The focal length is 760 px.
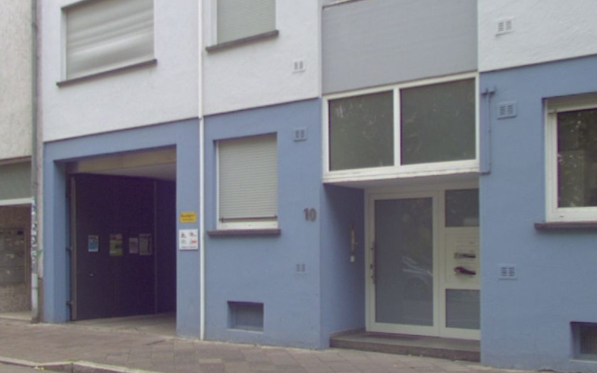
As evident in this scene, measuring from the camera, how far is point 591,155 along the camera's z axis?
8.63m

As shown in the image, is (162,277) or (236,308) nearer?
(236,308)

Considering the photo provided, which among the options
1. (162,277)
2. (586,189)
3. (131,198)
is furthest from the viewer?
(162,277)

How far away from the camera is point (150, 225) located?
15.5 metres

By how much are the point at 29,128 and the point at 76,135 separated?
1.47 meters

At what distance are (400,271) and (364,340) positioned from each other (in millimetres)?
1088

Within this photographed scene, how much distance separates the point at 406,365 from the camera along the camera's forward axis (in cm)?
923

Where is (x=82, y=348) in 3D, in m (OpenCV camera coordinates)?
(-3.36, 2.45, 11.41)

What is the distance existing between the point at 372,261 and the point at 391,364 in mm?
2184

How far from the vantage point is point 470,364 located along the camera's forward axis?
9.18m

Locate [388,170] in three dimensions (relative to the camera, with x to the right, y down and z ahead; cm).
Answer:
(114, -19, 983)

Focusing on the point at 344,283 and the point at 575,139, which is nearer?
the point at 575,139

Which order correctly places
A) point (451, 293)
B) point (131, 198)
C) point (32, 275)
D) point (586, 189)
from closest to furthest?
point (586, 189)
point (451, 293)
point (32, 275)
point (131, 198)

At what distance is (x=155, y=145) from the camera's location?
12.2m

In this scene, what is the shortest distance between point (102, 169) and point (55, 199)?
1.20 m

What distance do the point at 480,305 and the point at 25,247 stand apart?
10.2 metres

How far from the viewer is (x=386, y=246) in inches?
436

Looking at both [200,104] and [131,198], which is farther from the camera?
[131,198]

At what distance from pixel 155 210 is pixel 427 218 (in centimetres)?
688

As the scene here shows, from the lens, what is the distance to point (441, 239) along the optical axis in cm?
1057

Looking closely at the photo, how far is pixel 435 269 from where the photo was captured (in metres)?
10.5

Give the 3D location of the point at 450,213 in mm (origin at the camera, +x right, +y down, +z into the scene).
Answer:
(2049, 368, 10516)

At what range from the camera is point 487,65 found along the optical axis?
9.09m
